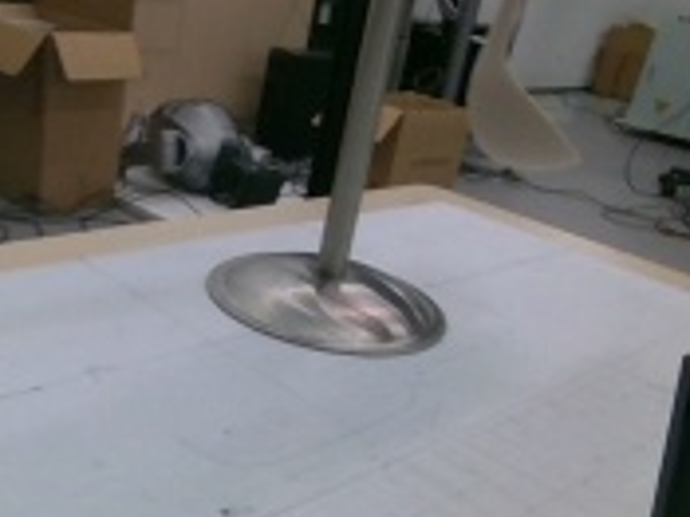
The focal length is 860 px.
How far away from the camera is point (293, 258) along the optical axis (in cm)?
58.1

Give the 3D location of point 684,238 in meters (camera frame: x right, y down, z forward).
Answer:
(1.173, -0.057, 3.390)

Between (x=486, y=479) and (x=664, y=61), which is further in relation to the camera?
(x=664, y=61)

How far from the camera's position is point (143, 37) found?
294.7 cm

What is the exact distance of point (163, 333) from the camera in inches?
18.05

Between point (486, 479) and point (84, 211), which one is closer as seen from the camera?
point (486, 479)

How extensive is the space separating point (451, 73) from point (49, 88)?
79.43 inches

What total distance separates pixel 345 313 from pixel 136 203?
211.2cm

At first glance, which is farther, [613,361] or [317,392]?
[613,361]

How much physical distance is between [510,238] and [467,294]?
0.555 feet

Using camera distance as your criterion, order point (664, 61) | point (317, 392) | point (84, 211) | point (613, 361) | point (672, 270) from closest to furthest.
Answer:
point (317, 392), point (613, 361), point (672, 270), point (84, 211), point (664, 61)

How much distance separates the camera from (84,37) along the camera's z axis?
2250 millimetres

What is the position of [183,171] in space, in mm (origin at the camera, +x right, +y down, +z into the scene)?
(-508, -273, 2669)

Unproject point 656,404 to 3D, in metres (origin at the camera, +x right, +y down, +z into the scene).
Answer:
(0.168, 0.082, 0.514)

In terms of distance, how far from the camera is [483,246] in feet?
2.417

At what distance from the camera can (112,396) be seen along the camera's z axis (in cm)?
38.6

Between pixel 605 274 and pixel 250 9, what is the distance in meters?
2.757

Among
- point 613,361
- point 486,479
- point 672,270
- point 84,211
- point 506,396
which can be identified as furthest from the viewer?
point 84,211

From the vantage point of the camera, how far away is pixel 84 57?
7.388ft

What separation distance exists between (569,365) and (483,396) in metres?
0.091

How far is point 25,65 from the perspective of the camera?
2.258 m

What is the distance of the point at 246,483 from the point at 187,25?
292.0 centimetres

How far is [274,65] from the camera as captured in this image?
328.0 centimetres
